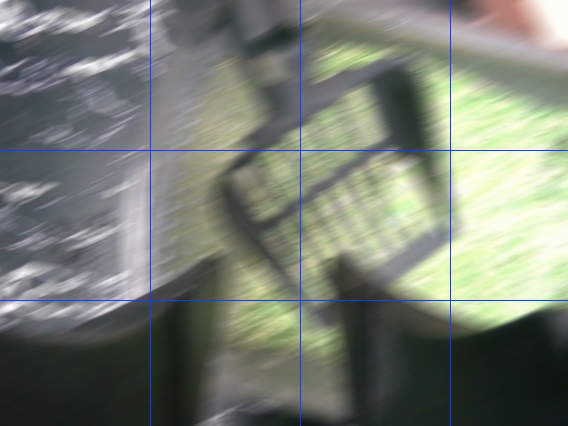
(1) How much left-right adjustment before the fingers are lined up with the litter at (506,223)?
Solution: right by 18.3 centimetres
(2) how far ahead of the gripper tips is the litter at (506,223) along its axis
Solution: 8.3 centimetres
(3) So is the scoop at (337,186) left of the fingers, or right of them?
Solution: right
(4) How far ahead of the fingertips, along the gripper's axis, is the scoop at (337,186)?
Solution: 3.1 centimetres
